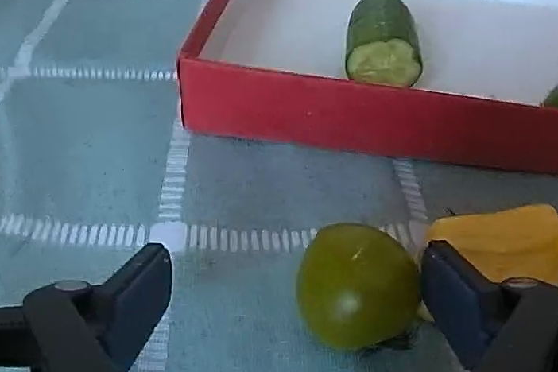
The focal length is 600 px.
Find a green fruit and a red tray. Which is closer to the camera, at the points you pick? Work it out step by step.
Green fruit: at (358, 280), depth ~ 14.8 cm
Red tray: at (508, 26), depth ~ 33.9 cm
Comparison: 14.8 < 33.9
Closer: green fruit
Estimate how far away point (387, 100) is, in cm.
21.6
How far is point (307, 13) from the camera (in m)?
0.337
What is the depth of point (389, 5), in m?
0.277
